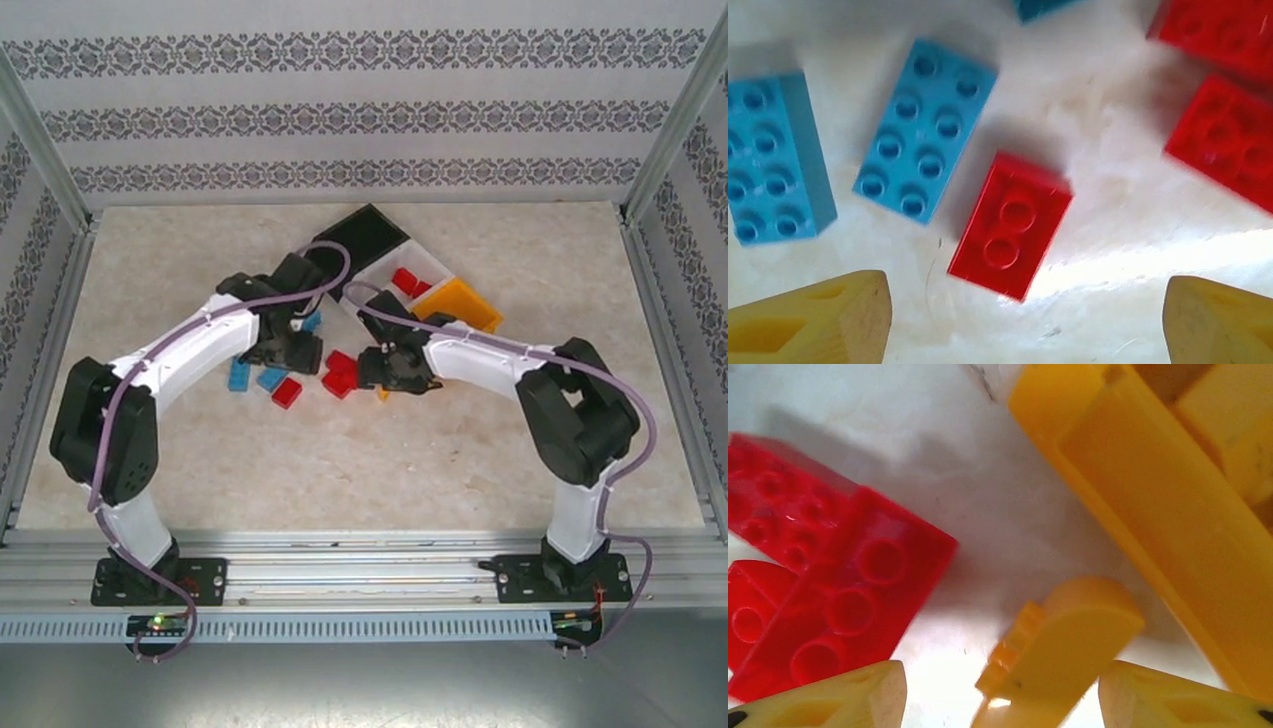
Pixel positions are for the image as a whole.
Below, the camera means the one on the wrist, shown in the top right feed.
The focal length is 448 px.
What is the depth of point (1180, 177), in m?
0.18
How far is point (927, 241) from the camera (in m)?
0.19
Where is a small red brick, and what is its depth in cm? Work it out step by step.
Position in the image: (1008, 224)
Endpoints: (973, 210), (1050, 243)
Apparent size = √((1050 - 973)² + (243 - 210)²) = 84 px
Actual size ≈ 3.1 cm
Depth = focal length × actual size / apparent size = 448 × 3.1 / 84 = 16.5 cm
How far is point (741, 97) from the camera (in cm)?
15.7
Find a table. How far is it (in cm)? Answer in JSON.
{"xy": [1122, 197], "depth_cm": 18.5}
